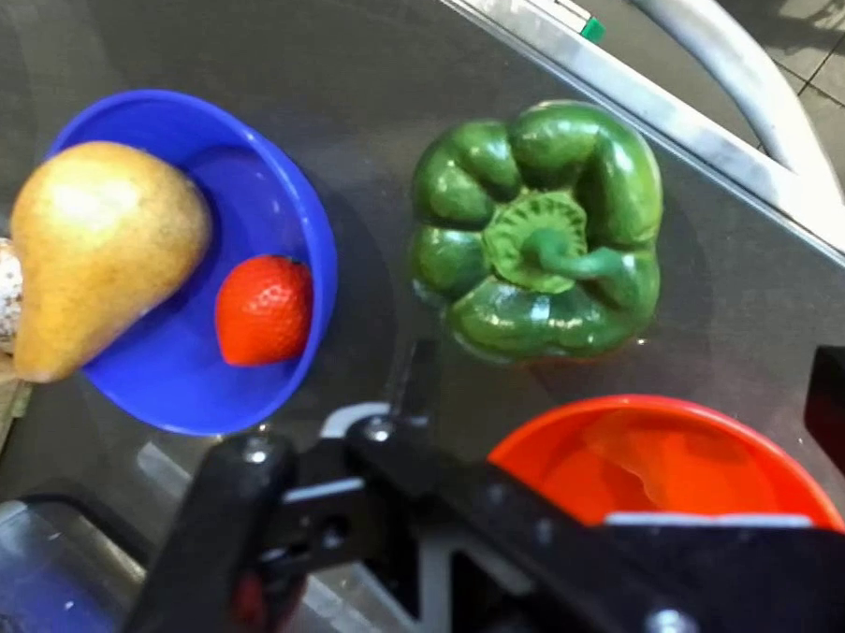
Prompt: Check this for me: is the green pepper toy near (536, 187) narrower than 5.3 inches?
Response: Yes.

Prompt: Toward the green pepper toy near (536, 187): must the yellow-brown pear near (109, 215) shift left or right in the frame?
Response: Right.

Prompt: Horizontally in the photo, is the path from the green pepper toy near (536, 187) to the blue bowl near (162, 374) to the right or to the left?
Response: Left.

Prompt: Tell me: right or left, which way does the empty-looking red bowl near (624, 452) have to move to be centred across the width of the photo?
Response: Left.

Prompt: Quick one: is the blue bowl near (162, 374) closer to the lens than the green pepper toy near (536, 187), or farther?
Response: Farther.

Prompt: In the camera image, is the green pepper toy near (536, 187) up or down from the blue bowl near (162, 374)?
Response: Up.

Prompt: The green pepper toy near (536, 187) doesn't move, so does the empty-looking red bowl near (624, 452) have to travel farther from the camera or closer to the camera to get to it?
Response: Closer.

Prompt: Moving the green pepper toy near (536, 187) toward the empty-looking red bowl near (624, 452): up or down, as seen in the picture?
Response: Down.

